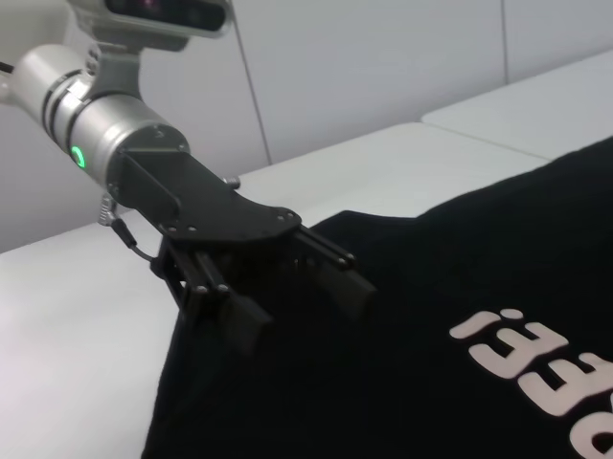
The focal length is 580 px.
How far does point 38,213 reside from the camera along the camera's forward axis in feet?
2.56

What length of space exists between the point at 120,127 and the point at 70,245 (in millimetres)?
392

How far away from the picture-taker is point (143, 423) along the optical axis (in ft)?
1.23

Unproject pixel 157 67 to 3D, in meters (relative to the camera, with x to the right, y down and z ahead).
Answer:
(-0.206, -0.219, 0.778)

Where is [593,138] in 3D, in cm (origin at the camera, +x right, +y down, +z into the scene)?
(30.9, -10.3, 64.4)

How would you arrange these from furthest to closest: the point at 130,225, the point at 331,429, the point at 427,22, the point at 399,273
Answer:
the point at 427,22
the point at 130,225
the point at 399,273
the point at 331,429

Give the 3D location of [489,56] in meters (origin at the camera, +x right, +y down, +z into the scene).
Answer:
(0.275, -0.271, 0.905)

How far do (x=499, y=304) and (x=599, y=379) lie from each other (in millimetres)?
88

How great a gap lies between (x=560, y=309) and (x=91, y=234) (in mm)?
523

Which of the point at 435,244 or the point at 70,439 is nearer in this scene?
the point at 70,439

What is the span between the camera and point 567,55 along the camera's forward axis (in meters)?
0.95

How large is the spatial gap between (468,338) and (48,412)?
0.29 m

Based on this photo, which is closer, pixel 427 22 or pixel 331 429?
pixel 331 429

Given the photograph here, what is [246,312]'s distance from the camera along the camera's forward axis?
0.24 m

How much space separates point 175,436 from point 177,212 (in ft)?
0.48

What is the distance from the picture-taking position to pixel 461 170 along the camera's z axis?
63.9 cm

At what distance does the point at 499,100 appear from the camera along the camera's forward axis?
2.763 feet

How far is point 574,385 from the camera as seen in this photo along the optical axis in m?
0.33

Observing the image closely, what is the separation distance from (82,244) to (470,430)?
1.657ft

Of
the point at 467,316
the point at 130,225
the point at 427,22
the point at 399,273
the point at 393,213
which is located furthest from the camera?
the point at 427,22

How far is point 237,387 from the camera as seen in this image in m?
0.38

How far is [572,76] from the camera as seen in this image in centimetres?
87.2

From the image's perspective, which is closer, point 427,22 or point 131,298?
point 131,298
